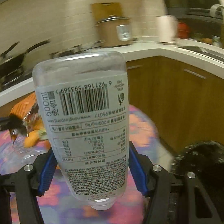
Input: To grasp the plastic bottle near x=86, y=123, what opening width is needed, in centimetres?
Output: 5.8
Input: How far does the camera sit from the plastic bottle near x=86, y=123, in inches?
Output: 3.1
